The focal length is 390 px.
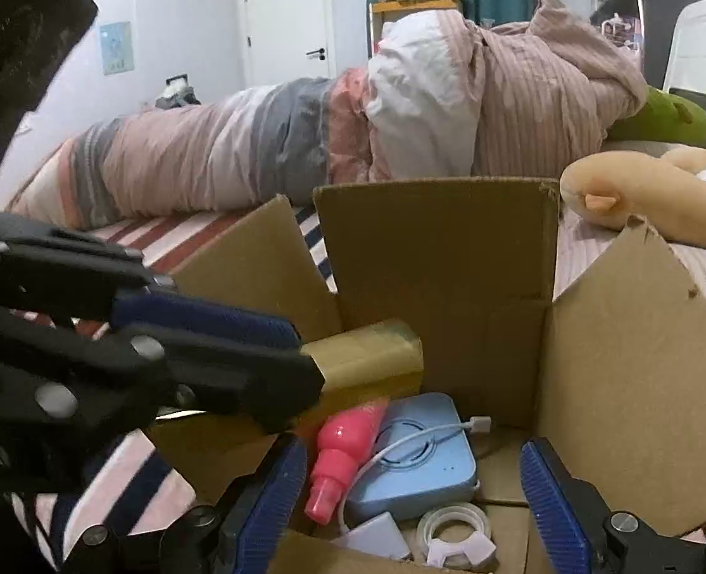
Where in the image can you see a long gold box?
[371,353]

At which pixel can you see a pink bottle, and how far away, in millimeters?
(346, 448), 200 millimeters

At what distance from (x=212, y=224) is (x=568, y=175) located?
61.9 cm

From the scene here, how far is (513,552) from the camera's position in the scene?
0.547 ft

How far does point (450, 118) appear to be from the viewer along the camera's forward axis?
0.509m

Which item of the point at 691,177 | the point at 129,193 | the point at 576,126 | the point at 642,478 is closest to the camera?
the point at 642,478

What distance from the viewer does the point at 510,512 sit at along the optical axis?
7.45 inches

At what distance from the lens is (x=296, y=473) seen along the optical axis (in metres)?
0.100

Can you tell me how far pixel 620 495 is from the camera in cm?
8.2

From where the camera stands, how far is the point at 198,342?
0.089 m

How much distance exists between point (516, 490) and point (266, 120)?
2.199 ft

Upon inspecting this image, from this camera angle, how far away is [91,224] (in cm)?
85.7

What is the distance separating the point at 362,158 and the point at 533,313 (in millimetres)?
504

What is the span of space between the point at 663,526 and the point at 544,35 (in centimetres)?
70.3

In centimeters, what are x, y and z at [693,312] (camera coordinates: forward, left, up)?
(8.9, -10.7, -0.4)

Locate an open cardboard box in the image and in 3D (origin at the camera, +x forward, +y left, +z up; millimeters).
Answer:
(650, 353), at (100, -98, -19)

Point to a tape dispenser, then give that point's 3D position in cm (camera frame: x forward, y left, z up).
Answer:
(454, 534), at (18.4, -5.5, -14.0)

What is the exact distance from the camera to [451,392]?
0.248 metres

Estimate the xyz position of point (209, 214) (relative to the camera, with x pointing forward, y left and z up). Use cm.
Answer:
(77.4, 30.3, 15.7)

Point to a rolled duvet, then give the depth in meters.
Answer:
(346,125), 0.614 meters

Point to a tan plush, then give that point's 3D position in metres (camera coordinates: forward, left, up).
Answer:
(688, 201), at (0.278, -0.329, 0.102)

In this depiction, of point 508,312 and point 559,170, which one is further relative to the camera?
point 559,170

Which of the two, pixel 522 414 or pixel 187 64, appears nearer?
pixel 522 414
